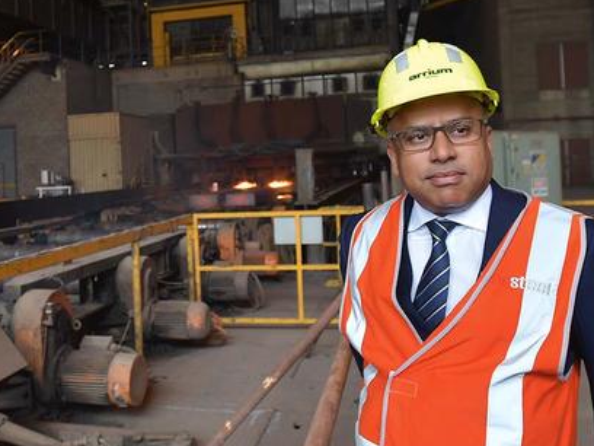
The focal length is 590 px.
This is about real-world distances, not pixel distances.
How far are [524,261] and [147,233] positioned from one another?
4.91 meters

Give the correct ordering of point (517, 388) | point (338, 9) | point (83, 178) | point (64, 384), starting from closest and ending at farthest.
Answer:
point (517, 388) < point (64, 384) < point (83, 178) < point (338, 9)

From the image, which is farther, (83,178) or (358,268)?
(83,178)

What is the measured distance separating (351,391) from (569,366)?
138 inches

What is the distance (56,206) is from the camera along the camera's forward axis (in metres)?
10.5

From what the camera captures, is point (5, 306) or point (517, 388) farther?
point (5, 306)

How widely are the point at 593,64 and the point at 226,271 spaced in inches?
843

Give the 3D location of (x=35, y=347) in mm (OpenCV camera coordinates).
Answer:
(-1795, 859, 4148)

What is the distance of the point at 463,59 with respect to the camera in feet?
5.00

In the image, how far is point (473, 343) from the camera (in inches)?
50.8

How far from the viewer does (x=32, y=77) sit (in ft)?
76.0

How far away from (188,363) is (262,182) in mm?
8797

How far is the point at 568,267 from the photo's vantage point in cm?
131

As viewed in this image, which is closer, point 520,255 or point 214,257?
point 520,255

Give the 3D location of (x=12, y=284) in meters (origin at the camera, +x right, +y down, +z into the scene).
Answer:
(-2.13, 0.47, 4.54)

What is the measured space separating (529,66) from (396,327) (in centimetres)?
2530

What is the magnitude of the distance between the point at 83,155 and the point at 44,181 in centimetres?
167

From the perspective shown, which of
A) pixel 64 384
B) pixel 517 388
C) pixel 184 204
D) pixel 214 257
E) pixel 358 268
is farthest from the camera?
pixel 184 204

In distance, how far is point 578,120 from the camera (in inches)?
930

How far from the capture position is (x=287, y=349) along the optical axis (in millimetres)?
6010

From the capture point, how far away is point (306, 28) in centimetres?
2757

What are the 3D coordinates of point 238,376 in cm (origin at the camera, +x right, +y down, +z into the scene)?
(-52, 136, 525)

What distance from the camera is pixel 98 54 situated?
32251 mm
